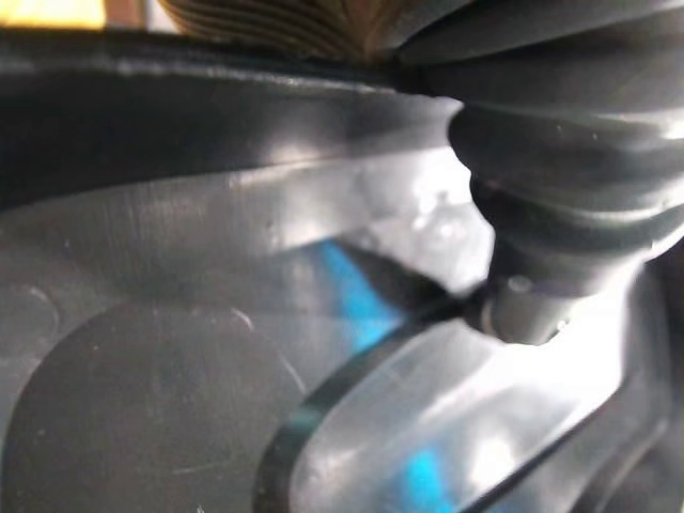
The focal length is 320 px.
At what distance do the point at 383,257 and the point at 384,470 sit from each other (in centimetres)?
7.5

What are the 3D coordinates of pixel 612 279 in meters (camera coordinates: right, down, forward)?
(0.048, 0.003, 0.060)

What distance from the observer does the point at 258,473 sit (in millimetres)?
87

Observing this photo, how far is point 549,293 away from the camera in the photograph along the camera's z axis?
0.07 meters

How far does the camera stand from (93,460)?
0.07 metres

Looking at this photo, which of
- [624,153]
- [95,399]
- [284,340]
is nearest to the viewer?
[624,153]

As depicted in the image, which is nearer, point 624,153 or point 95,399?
point 624,153

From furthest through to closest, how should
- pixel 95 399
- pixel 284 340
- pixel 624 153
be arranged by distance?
pixel 284 340 > pixel 95 399 > pixel 624 153

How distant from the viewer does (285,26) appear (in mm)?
86

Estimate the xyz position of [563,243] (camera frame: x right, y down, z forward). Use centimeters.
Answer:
(3.7, -0.4, 5.8)

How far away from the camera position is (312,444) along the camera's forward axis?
97mm

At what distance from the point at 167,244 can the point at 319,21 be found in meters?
0.06

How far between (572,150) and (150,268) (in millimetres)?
79

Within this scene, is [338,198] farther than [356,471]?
No

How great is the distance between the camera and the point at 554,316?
0.07 m

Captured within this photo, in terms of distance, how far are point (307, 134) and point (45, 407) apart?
74 millimetres

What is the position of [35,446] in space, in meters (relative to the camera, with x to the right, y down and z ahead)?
(-0.061, 0.035, 0.061)

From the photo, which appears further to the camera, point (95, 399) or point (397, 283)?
point (397, 283)

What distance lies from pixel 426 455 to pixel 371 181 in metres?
0.10

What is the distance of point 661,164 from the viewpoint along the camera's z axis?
0.142 feet

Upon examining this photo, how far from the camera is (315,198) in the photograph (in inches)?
3.09

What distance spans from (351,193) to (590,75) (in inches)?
2.06

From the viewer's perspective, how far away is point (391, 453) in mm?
110
